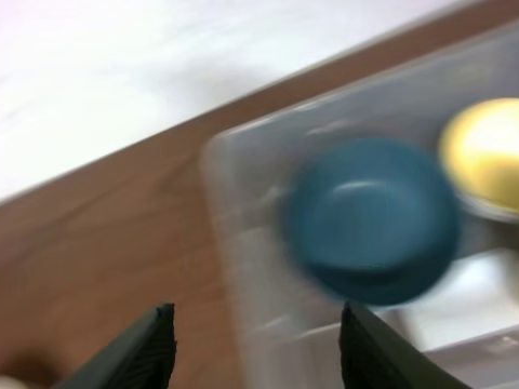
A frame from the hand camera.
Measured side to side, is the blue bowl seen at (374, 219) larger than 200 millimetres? no
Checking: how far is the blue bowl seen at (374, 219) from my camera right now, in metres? 0.357 metres
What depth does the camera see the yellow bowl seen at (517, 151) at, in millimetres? 353 millimetres
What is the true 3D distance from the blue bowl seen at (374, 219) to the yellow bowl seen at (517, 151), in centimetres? 16.1 centimetres
